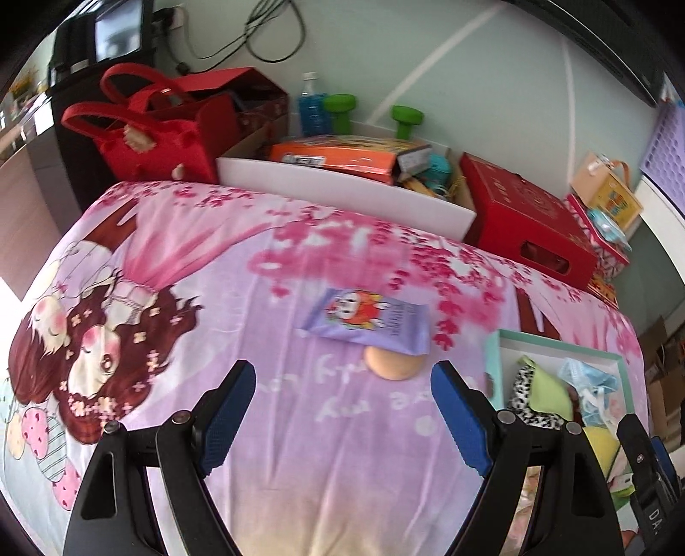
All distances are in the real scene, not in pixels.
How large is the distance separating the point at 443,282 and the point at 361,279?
0.326 ft

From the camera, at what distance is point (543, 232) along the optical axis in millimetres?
374

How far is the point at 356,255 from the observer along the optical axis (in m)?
0.298

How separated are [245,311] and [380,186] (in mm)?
244

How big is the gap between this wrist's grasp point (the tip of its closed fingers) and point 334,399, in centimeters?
8.6

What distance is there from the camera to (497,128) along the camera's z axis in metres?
0.457

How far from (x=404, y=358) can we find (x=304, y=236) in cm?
18.1

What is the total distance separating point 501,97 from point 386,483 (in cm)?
72.6

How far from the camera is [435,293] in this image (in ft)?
0.927

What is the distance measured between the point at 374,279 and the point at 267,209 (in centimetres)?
17.4

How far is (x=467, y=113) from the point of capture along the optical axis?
1.492 ft

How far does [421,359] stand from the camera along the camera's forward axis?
22.1 centimetres

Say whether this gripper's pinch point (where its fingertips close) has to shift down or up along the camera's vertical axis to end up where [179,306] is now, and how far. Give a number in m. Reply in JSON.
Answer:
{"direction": "up", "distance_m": 0.022}

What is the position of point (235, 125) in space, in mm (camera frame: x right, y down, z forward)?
(-185, -296, 366)

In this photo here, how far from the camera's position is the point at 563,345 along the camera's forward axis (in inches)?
9.06

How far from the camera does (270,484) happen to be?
0.491ft

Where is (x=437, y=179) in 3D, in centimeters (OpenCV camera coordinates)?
(20.3, -24.3, 49.3)

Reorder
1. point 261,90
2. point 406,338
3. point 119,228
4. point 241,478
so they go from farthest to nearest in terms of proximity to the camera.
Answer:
1. point 261,90
2. point 119,228
3. point 406,338
4. point 241,478

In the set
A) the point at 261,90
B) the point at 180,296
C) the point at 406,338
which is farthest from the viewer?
the point at 261,90

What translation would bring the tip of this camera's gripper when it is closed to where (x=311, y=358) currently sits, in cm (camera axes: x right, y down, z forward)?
(-2.6, 2.0, 8.9)

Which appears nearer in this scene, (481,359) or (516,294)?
(481,359)

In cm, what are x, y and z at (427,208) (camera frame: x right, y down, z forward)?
(12.4, -12.3, 34.9)

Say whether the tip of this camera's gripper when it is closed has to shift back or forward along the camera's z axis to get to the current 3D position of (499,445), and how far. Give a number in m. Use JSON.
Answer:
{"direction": "back", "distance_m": 0.071}

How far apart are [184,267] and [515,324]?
394mm

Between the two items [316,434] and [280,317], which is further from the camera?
[280,317]

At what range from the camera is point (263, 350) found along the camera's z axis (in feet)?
0.707

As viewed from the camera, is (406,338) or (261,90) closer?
(406,338)
